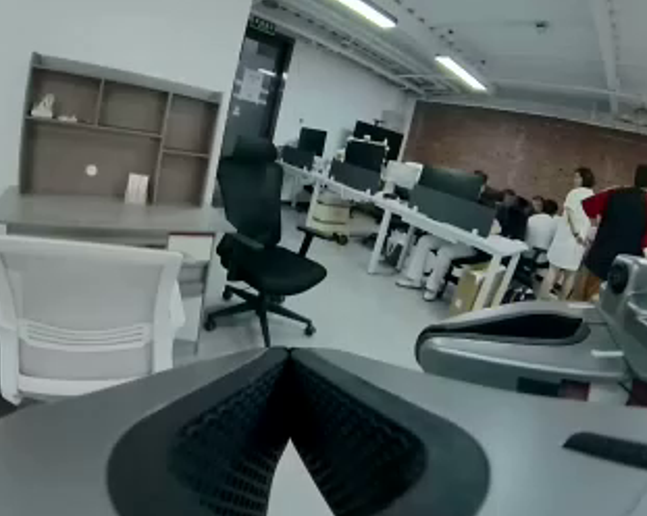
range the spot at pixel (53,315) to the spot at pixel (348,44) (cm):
523.2
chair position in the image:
(75,311)
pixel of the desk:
(96,213)
